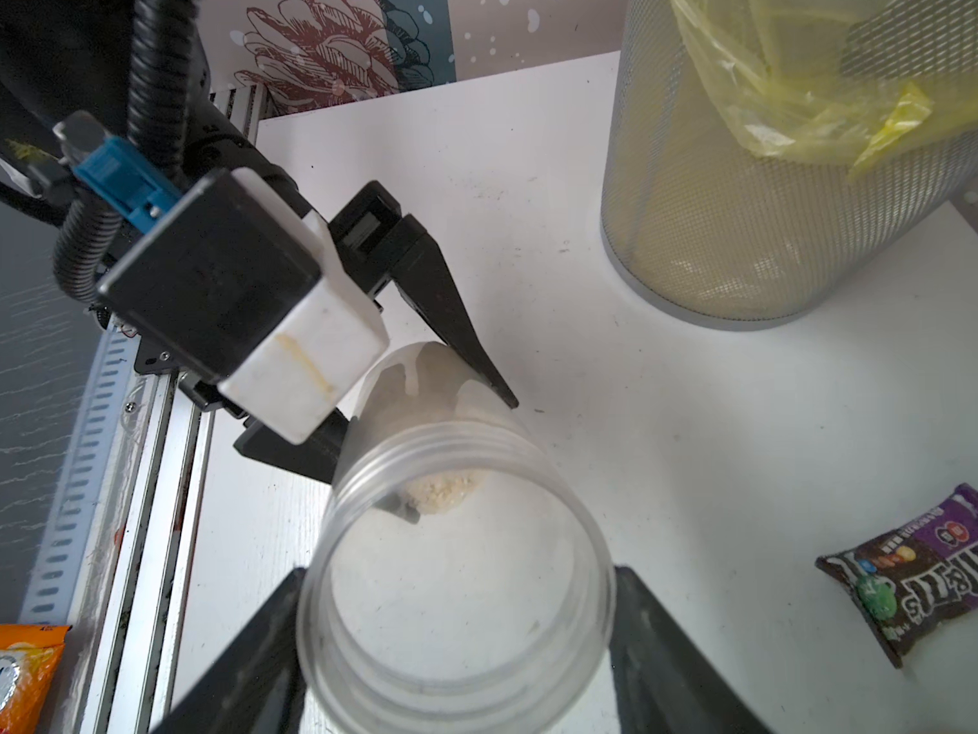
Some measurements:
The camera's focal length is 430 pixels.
Is the statement 'the purple candy packet at column 937, row 571 is to the right of the gripper, as the camera sees it' true or false?
[a] true
[b] false
Answer: a
Suppose the purple candy packet at column 937, row 571 were carried across to the other side of the gripper. Would the gripper then be to the left of it, as the camera sees it?
[a] yes
[b] no
Answer: b
